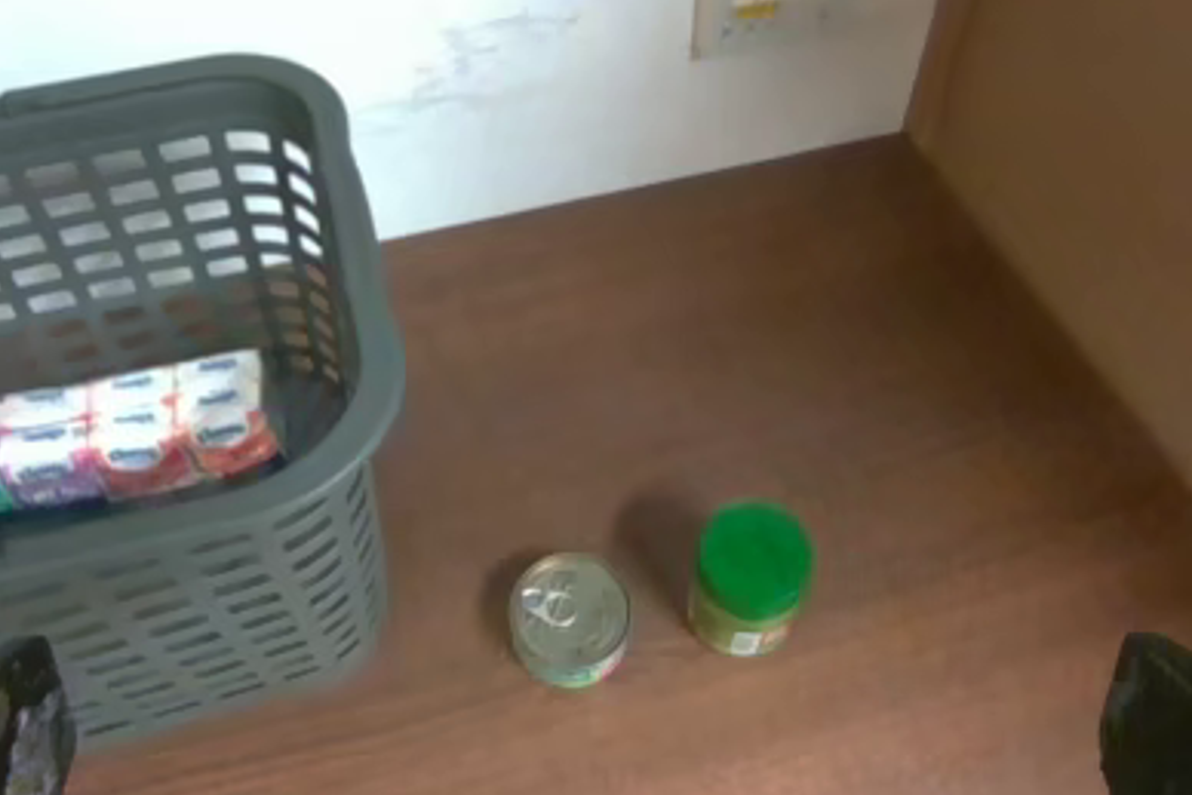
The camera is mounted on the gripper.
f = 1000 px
In the photo, is the container near (757, 554) further right or further left than the small packet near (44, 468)? right
I need to know whether the container near (757, 554) is narrow enough for fingers that open to 4 centimetres. Is it? (Y/N) N.
